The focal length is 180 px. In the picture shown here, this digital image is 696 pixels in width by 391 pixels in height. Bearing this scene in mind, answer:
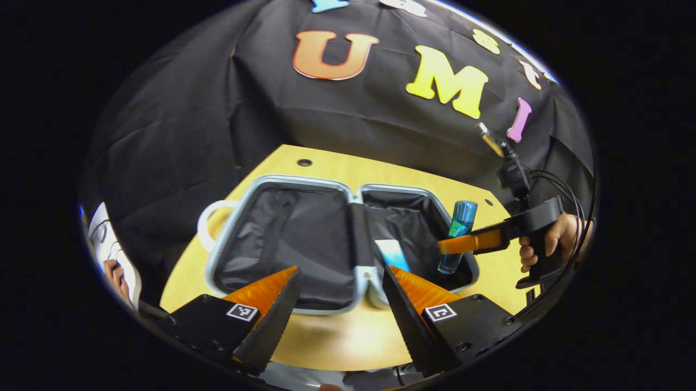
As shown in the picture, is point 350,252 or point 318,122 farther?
point 318,122

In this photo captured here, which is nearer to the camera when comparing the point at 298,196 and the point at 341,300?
the point at 341,300

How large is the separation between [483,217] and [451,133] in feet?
1.28

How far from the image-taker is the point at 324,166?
53.9 centimetres

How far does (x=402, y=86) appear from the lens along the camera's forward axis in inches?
17.97

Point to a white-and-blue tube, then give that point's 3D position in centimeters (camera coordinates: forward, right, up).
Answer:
(392, 254), at (29.8, 8.5, -12.1)

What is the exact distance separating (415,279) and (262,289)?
4.27 inches

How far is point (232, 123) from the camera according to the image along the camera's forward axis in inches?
20.08

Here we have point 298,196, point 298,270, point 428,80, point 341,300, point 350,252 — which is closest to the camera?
point 298,270

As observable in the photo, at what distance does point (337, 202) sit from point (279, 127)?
18.28 inches

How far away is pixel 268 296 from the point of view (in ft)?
0.28

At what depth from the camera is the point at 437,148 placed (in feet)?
1.98

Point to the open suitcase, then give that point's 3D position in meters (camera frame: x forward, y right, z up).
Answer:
(217, 250), at (0.181, -0.182, -0.084)

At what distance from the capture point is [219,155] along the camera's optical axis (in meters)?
0.53

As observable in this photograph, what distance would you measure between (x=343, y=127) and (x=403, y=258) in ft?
1.70

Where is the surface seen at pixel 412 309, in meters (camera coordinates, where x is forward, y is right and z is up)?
(0.073, 0.037, -0.072)

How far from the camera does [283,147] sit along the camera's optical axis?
1.982 feet

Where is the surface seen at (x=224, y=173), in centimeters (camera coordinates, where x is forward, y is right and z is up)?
(57.2, -50.5, 11.2)

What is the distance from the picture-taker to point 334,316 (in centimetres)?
19.7
